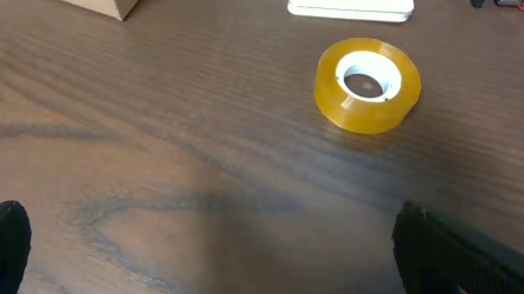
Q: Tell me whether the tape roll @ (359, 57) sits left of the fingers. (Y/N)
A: N.
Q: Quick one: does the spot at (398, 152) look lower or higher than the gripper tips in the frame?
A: Higher.
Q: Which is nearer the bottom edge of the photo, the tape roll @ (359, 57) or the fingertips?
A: The fingertips.
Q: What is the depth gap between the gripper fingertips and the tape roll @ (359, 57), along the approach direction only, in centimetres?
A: 14.0 centimetres.
